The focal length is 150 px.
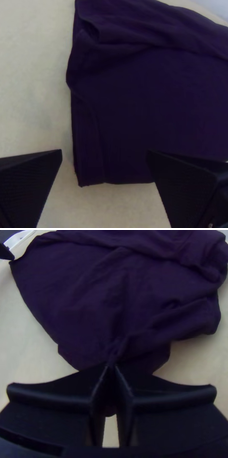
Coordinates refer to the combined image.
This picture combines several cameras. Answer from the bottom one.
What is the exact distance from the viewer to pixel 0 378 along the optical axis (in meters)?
0.196

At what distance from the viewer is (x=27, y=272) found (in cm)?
29.8

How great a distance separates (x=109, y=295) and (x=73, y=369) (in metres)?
0.113

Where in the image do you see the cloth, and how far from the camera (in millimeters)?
(120, 314), 184 millimeters

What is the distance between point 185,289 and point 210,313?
0.054m

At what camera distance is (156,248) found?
208 mm

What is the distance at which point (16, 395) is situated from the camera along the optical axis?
0.121 ft

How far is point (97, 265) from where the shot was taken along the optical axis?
22.6cm

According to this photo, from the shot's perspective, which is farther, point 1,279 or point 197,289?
point 1,279

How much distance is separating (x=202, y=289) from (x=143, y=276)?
0.095 m

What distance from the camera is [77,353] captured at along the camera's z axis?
0.543ft

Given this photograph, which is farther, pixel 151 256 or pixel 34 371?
pixel 151 256

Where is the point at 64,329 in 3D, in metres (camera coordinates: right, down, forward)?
(-0.069, -0.020, 0.192)

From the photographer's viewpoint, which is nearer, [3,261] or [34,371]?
[34,371]

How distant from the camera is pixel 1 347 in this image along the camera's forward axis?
222 mm

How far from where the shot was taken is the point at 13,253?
16.80 inches

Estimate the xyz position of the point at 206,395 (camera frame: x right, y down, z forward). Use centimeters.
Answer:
(3.0, 1.8, 3.9)

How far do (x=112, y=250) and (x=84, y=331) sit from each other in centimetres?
18.3
